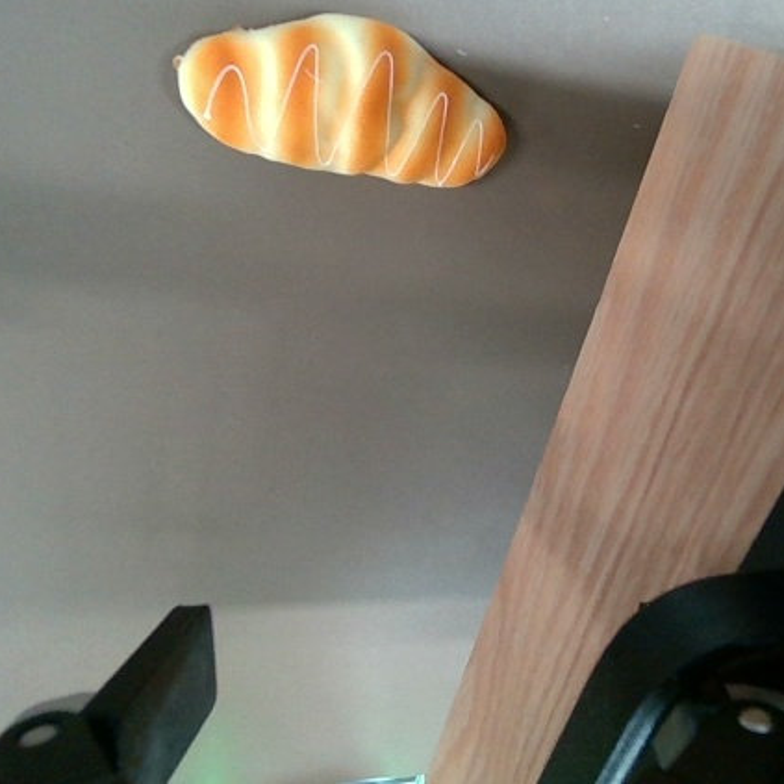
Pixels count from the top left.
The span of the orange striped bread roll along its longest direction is 13.3 centimeters.
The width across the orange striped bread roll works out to 5.9 centimeters.
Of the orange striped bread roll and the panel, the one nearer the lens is the panel.
